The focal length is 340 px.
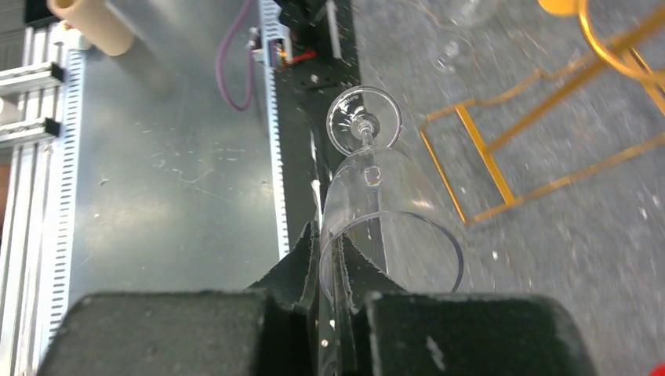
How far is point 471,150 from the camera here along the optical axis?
496 mm

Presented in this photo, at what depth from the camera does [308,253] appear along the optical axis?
103 mm

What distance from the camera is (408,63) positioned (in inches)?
21.28

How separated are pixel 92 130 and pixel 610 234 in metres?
0.81

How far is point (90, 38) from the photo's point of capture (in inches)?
22.23

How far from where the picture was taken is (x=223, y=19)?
0.60 meters

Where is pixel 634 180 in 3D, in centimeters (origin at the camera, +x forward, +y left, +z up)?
(45.9, -41.5, 1.2)

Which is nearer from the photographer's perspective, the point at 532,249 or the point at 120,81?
the point at 532,249

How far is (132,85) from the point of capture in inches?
23.35

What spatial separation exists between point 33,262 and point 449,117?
0.70m

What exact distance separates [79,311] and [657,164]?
2.095 ft

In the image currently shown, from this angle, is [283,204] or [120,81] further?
[120,81]

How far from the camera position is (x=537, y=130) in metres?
0.49

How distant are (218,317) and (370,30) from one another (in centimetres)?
60.4

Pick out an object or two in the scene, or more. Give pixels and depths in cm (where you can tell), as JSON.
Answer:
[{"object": "rack", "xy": [486, 160], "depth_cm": 44.1}, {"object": "wine glass", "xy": [368, 188]}]

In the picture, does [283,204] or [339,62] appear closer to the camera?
[283,204]

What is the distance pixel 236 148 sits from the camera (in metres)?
0.54

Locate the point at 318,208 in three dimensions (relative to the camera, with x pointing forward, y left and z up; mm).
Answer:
(500, 18, -29)
